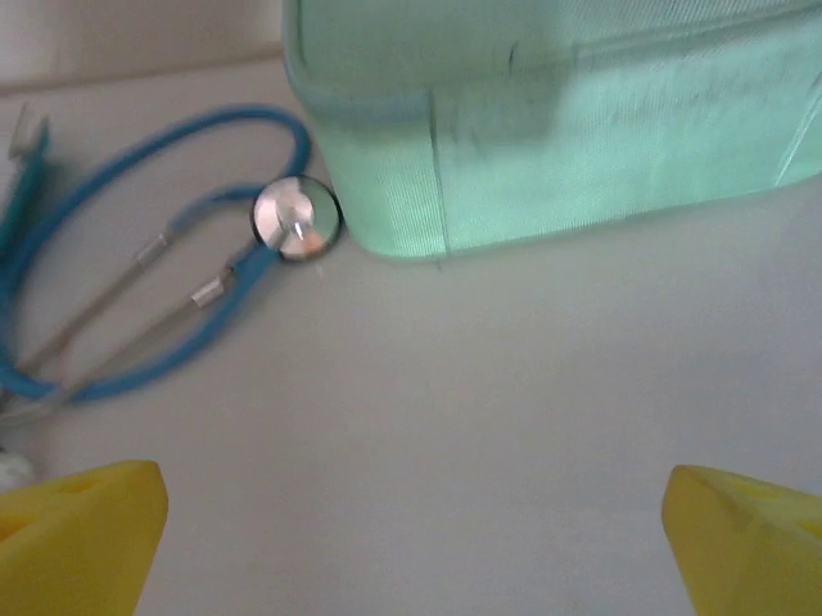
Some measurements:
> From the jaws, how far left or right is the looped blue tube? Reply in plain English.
Approximately 78 mm left.
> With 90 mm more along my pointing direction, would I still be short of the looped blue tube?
Yes
